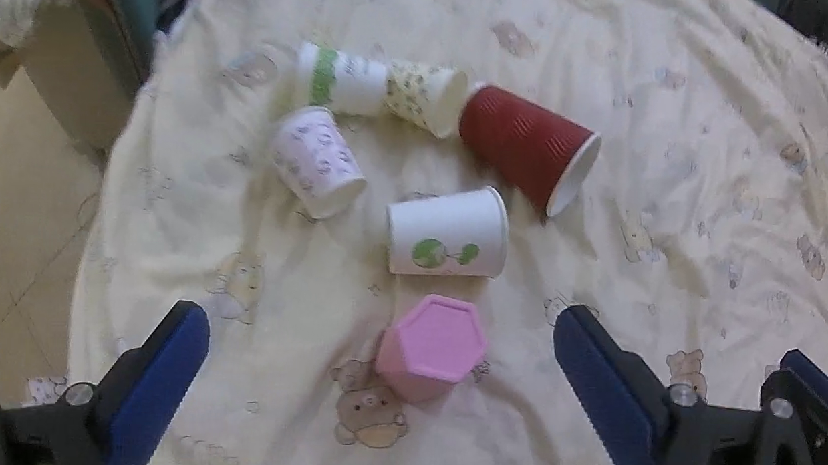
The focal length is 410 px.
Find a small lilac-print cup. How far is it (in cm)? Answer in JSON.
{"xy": [316, 164], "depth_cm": 31.0}
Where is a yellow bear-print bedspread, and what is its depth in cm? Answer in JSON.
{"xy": [645, 162], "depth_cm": 38.9}
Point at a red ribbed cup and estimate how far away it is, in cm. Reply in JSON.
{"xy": [528, 149], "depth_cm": 32.8}
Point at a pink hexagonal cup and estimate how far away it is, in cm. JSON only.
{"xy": [432, 349], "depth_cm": 21.1}
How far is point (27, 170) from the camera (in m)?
0.930
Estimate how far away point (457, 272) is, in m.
0.298
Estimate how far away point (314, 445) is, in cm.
24.3
